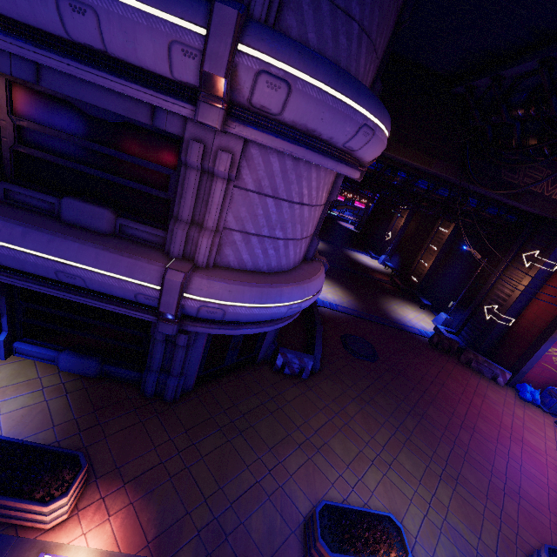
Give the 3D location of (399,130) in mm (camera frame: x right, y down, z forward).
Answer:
(5495, -6764, 12695)

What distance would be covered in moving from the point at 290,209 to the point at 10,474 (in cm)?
785

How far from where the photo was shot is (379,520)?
6.77 m

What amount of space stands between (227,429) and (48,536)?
13.8 feet

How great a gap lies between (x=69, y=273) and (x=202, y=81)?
4741mm

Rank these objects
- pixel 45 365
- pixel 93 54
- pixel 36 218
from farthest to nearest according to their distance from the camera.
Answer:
pixel 45 365 → pixel 36 218 → pixel 93 54

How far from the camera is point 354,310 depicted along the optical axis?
18750 millimetres

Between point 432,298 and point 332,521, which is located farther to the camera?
point 432,298

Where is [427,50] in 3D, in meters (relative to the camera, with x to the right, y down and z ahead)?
(5.54, -8.49, 10.34)

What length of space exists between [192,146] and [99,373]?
728 cm

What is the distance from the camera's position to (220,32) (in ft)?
14.0

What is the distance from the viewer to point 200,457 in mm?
7410

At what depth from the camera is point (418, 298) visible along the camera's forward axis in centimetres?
2573

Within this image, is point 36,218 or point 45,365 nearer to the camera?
point 36,218

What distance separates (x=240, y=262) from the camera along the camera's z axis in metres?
7.20

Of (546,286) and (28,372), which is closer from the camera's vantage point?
(28,372)

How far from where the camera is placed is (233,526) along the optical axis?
6320mm

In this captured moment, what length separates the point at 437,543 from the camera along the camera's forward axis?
7410mm

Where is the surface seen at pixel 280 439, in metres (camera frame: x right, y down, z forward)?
(0.07, 4.98, 8.63)

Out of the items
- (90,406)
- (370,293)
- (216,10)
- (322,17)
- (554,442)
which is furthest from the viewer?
(370,293)

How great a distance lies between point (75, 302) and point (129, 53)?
6.30 m

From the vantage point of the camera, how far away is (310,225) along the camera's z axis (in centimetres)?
823

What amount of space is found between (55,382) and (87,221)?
4920mm
